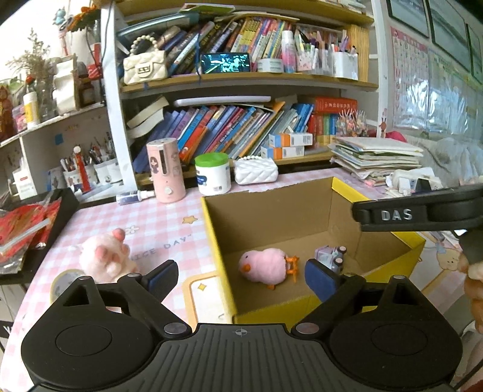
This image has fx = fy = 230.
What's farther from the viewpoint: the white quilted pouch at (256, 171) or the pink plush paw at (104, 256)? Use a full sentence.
Of the white quilted pouch at (256, 171) and the pink plush paw at (104, 256), the one farther from the camera is the white quilted pouch.

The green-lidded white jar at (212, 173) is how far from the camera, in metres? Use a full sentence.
In this image, the depth of the green-lidded white jar at (212, 173) is roughly 0.580 m.

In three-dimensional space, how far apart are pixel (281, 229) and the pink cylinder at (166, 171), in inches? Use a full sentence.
Between pixel (281, 229) and the pink cylinder at (166, 171), the distance is 13.0 in.

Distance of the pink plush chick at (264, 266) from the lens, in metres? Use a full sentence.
The estimated depth of the pink plush chick at (264, 266) from the camera is 0.312 m.

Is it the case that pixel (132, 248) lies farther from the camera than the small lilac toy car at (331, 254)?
yep

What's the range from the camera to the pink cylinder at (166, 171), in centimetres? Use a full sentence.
The distance between the lens and the pink cylinder at (166, 171) is 54.9 cm.

